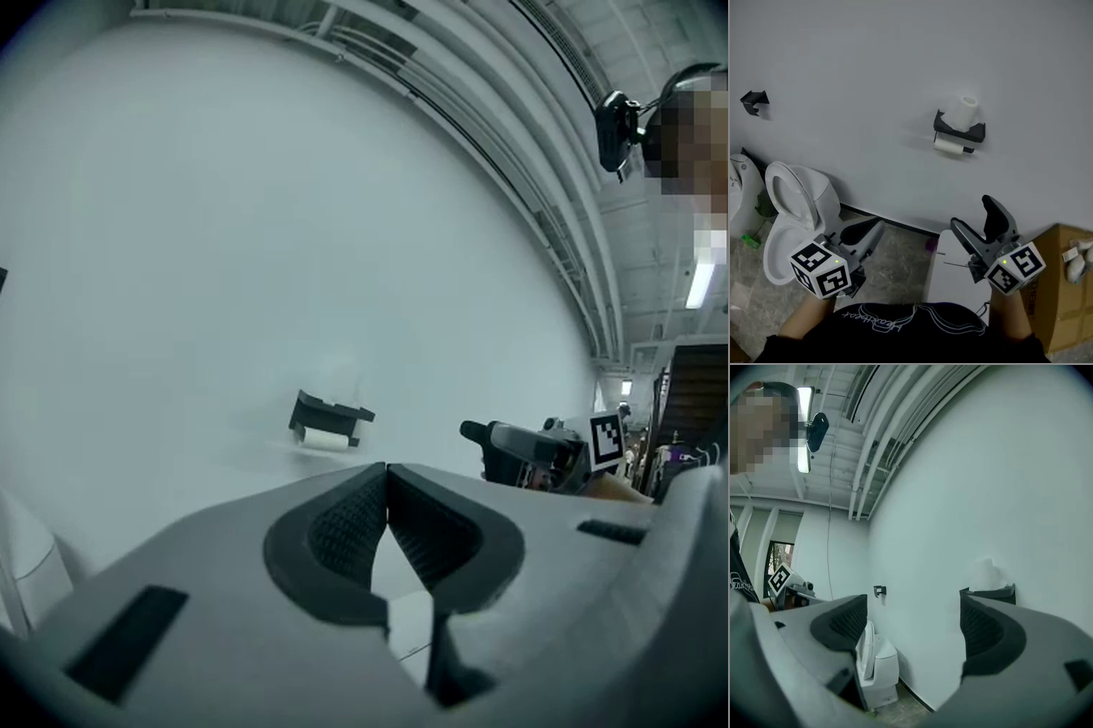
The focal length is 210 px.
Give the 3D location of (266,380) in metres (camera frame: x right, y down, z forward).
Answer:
(-0.226, 0.038, 0.478)

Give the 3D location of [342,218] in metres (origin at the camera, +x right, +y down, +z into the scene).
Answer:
(-0.070, -0.427, 0.558)

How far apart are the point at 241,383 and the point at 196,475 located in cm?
24.3

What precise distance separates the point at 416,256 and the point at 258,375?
0.62 m

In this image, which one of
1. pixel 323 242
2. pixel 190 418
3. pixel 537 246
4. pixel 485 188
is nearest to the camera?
pixel 190 418

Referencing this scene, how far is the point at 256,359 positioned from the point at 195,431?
215 millimetres

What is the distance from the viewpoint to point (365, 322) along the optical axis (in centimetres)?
59.4

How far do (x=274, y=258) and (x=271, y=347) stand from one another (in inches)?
8.77

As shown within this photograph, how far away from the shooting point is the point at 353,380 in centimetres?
57.5

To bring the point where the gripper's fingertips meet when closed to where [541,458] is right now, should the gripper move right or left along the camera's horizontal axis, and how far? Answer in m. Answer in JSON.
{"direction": "right", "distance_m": 0.163}

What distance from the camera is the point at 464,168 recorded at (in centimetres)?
85.6

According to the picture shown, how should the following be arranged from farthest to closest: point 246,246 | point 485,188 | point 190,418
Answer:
point 485,188, point 246,246, point 190,418

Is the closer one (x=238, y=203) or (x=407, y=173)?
(x=238, y=203)

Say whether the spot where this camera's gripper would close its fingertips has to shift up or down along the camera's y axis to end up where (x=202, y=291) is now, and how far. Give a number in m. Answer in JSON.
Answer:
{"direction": "up", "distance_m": 0.215}

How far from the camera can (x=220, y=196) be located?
0.41 m

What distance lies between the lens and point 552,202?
905 millimetres

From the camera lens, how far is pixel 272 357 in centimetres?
48.4

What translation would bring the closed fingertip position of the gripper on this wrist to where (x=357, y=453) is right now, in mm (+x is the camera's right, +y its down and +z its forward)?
(-36, 198, 470)

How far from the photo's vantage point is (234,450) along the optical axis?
441 millimetres

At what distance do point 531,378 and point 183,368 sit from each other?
1.56 m

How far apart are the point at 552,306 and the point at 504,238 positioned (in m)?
0.81

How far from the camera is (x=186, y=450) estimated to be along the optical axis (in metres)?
0.39

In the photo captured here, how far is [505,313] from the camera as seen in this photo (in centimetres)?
94.3

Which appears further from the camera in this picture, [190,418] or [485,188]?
[485,188]

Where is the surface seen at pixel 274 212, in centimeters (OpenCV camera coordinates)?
(-23.8, -39.4, 47.5)

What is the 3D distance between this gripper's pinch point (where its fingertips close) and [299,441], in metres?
0.46

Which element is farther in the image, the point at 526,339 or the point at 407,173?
the point at 526,339
